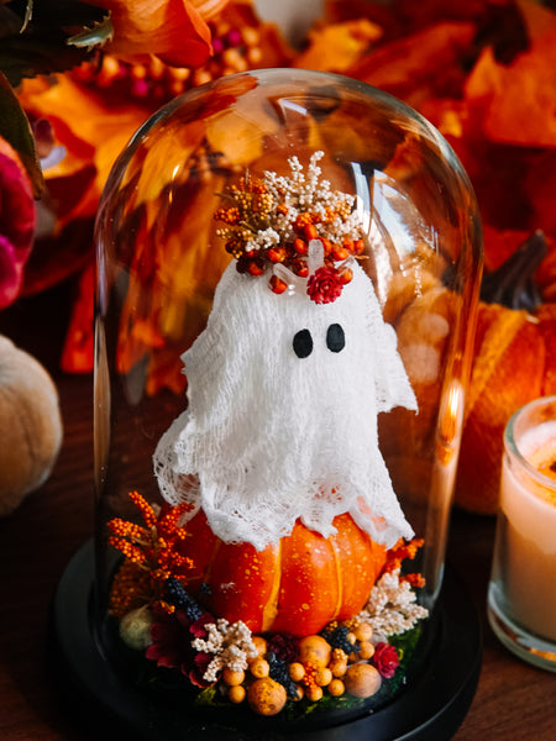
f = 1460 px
The z-distance from the camera to the dried flower sprig at pixel x=292, y=229 is 16.7 inches.
The z-distance from the camera to the spot at pixel x=466, y=285 is 19.1 inches.
The z-distance from the camera to the orange pumpkin at pixel x=286, y=577 is 17.4 inches.
The z-distance from the camera to the white ghost figure at pixel x=288, y=415 is 17.0 inches.
The z-distance from the camera to the orange berry cluster at pixel x=307, y=672 is 17.4 inches.
The z-distance from the camera to the glass cloche at pixel x=281, y=400 is 16.9 inches.
The distance from the camera to the spot at pixel x=218, y=385 is 17.1 inches.
